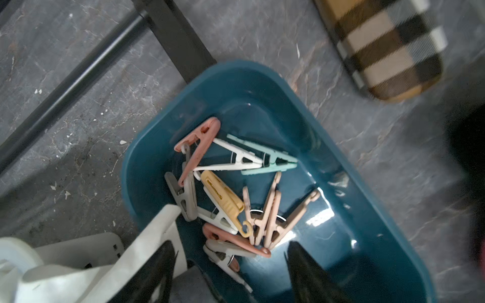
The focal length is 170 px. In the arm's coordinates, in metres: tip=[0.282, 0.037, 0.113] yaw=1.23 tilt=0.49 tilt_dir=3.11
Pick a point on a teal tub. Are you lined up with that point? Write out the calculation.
Teal tub: pixel (341, 235)
Going straight down, the gripper lands at: (248, 202)
Offset right in the image ≈ 0.098 m
Offset up in the image ≈ -0.031 m
Image right, in the arm's axes = (cos(yaw), sin(yaw)) = (cos(1.23), sin(1.23)) = (0.334, 0.942)
Image up, in the arm's axes = (-sin(yaw), cos(yaw)) = (-0.942, 0.334)
Move = offset right × image right + offset up × image up = 0.098 × (0.334, 0.942) + (-0.031) × (-0.942, 0.334) = (0.062, 0.082) m
Goal = tip + move = (0.282, 0.037) + (0.062, 0.082) = (0.344, 0.119) m
Distance to move = √(0.062² + 0.082²) = 0.103 m
Lined up (within 0.02 m)? 0.103 ≥ 0.02, so no
